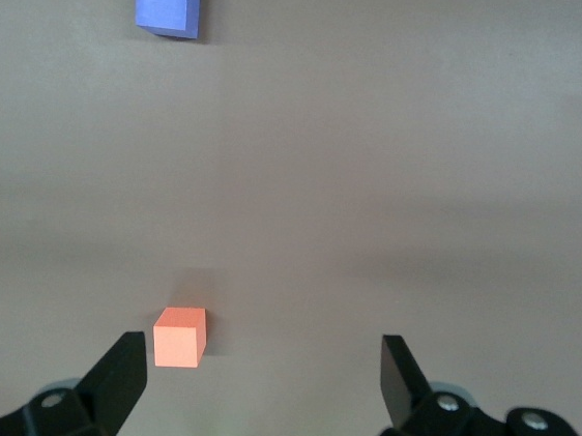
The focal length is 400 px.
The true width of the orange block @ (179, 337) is 7.6 centimetres.
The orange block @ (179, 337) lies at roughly 56.1 centimetres from the camera.
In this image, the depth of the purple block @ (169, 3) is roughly 46.3 centimetres.
